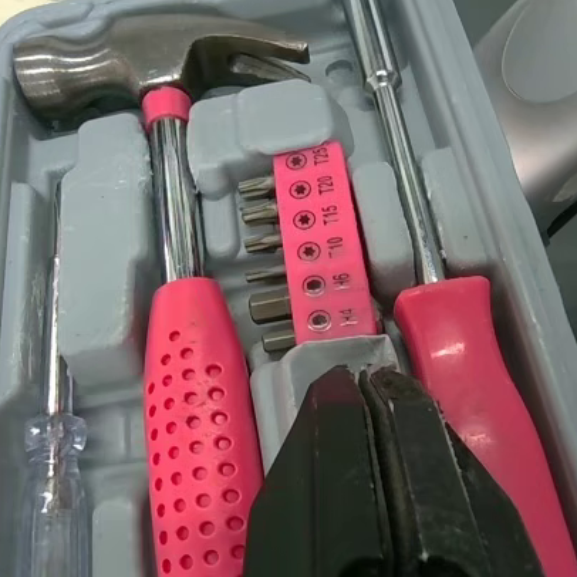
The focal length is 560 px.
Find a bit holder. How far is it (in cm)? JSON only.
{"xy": [309, 242], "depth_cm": 11.7}
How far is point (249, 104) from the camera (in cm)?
13.1
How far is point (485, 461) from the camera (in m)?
0.093
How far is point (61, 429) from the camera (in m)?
0.113
